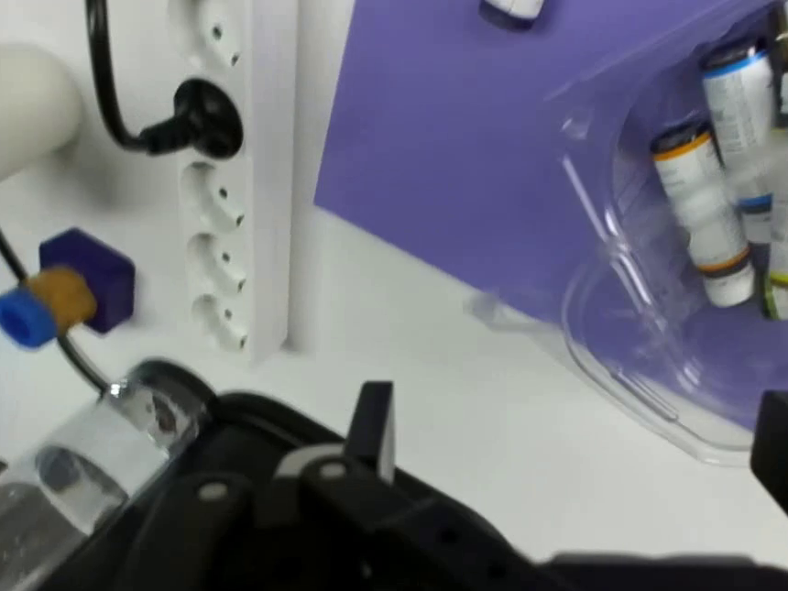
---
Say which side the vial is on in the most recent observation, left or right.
right
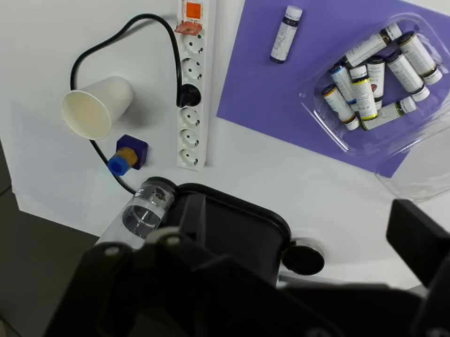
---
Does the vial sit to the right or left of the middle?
right
